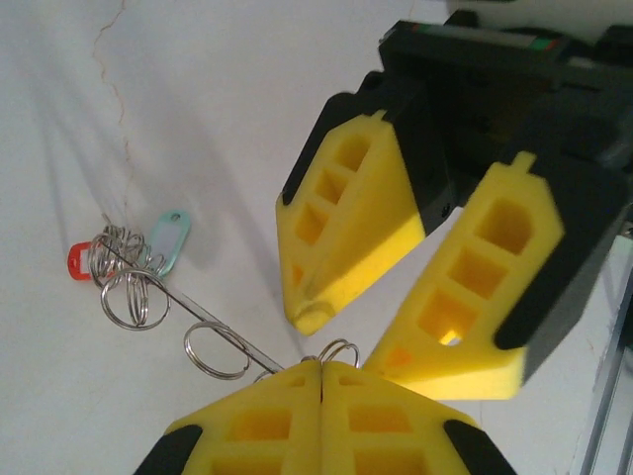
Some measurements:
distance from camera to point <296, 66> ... 32.2 cm
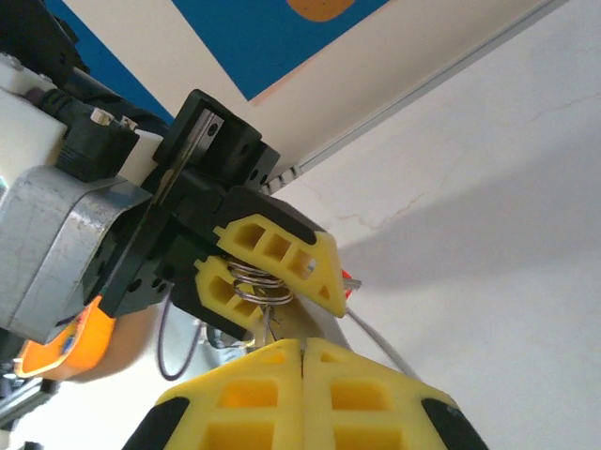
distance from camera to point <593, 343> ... 31.8 cm
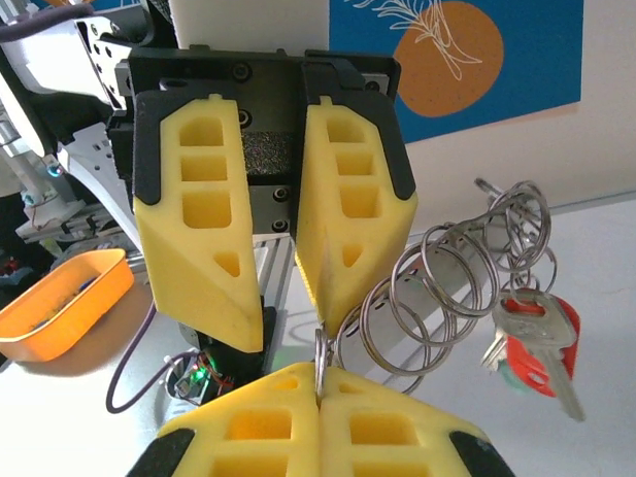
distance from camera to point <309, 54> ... 14.6 cm
